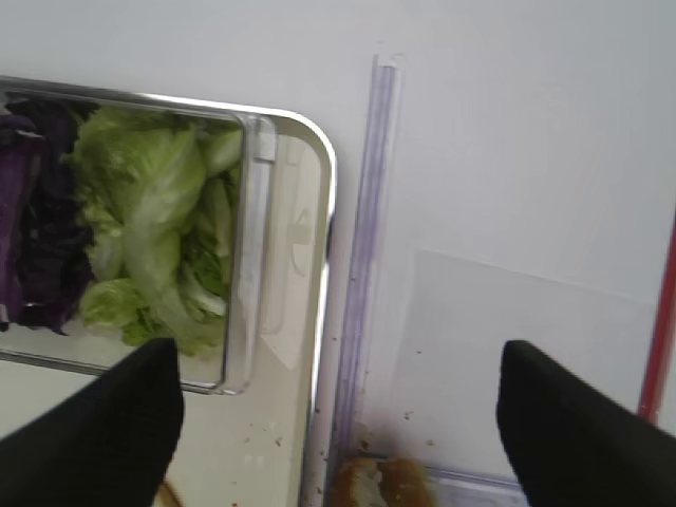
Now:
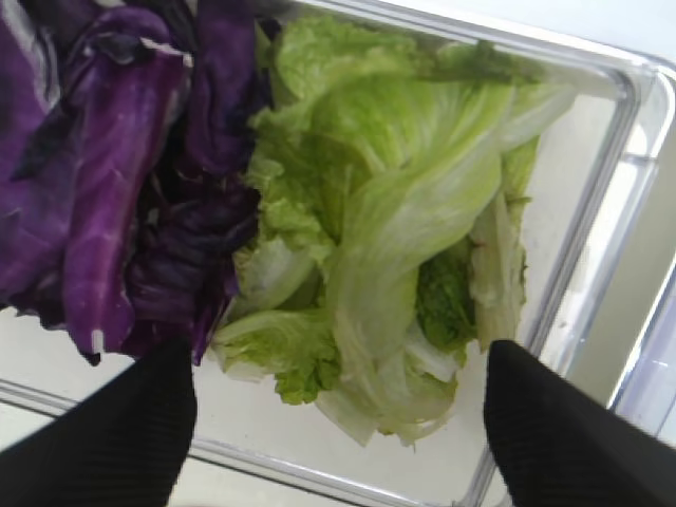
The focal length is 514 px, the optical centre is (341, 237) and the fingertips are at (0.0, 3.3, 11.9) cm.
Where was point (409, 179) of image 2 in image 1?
[150, 182]
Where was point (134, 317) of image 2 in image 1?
[23, 293]
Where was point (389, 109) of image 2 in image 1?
[140, 149]
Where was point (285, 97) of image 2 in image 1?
[75, 147]
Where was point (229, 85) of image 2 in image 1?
[58, 147]
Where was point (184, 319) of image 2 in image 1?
[55, 293]
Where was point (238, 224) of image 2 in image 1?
[82, 231]
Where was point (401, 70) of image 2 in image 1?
[120, 126]
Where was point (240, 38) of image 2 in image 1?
[61, 123]
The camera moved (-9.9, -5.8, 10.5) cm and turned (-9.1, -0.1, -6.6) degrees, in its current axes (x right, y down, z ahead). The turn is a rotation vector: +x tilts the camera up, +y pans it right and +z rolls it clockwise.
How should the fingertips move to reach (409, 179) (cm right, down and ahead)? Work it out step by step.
In image 1: (150, 182)
Lens distortion: small
With the camera's turn undone = (150, 182) rotated by (9.1, 0.1, 6.6) degrees = (157, 75)
Shift in x = 157 - 409 = -252 px
Pixels from centre = 157 - 341 = -184 px
Depth = (focal length * move right - pixels from centre * move ahead) / shift = (514 * (-9.9) - (-184) * 10.5) / (-252) = (-5088.6 - (-1932)) / (-252) = -3156.6 / (-252) = 12.5 cm
Right of the camera = (x - centre x) * depth / focal length = (409 - 341) * 12.5 / 514 = 1.7 cm
Down from the camera = (y - centre y) * depth / focal length = (179 - 237) * 12.5 / 514 = -1.4 cm
From the fingertips = (right, down, depth) - fingertips = (1.7, -1.4, 12.5) - (0.0, 3.3, 11.9) = (1.7, -4.7, 0.6) cm
Between the fingers? no
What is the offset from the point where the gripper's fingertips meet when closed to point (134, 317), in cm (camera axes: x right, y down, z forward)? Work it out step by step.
In image 1: (23, 293)
Lens distortion: small
With the camera's turn undone = (23, 293) rotated by (9.1, 0.1, 6.6) degrees = (24, 174)
Shift in y = 174 - 317 = -143 px
Pixels from centre = 174 - 237 = -63 px
Depth = (focal length * move down - pixels from centre * move ahead) / shift = (514 * (-5.8) - (-63) * 10.5) / (-143) = (-2981.2 - (-661.5)) / (-143) = -2319.7 / (-143) = 16.2 cm
Right of the camera = (x - centre x) * depth / focal length = (134 - 341) * 16.2 / 514 = -6.5 cm
Down from the camera = (y - centre y) * depth / focal length = (317 - 237) * 16.2 / 514 = 2.5 cm
From the fingertips = (right, down, depth) - fingertips = (-6.5, 2.5, 16.2) - (0.0, 3.3, 11.9) = (-6.5, -0.8, 4.3) cm
Between the fingers? no
